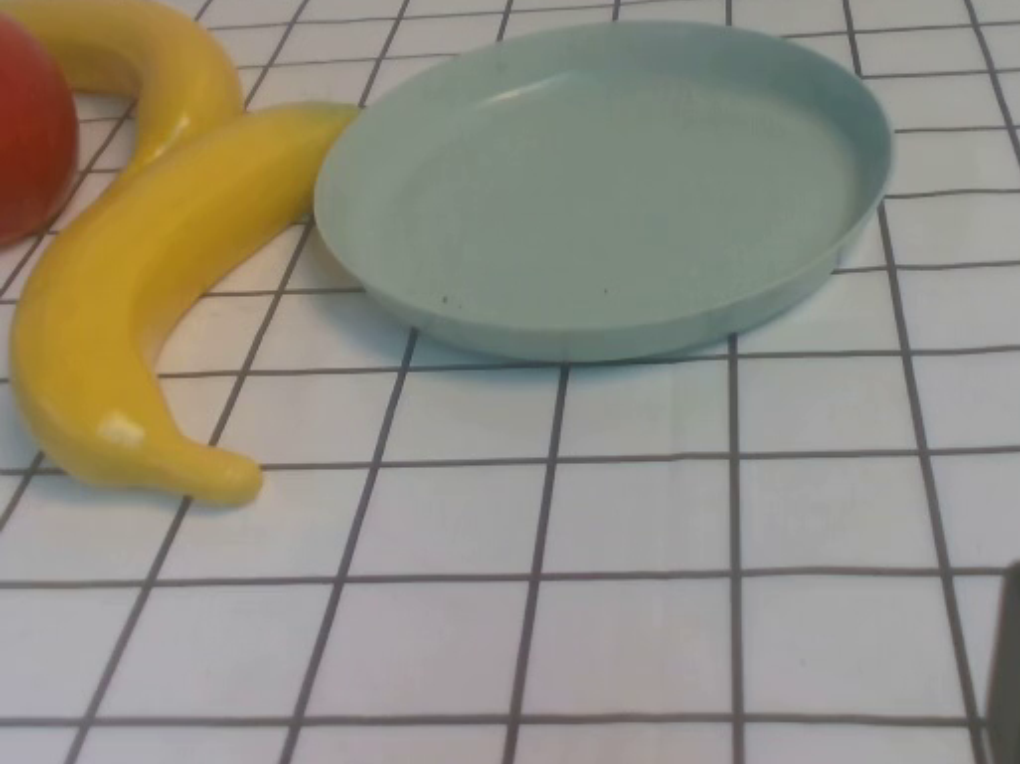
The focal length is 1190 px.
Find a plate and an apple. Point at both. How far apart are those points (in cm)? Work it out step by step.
Plate: pixel (617, 190), depth: about 40.5 cm
Apple: pixel (36, 106), depth: about 39.5 cm
Gap across the image: about 19.2 cm
Depth gap = 40.5 - 39.5 = 1.0 cm
Total distance = sqrt(gap across the image^2 + depth gap^2) = sqrt(19.2^2 + 1.0^2) = 19.2 cm
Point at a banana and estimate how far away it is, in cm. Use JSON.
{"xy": [116, 279], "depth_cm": 33.3}
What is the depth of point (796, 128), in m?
0.419
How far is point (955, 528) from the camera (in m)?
0.291
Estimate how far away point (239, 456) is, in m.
0.310
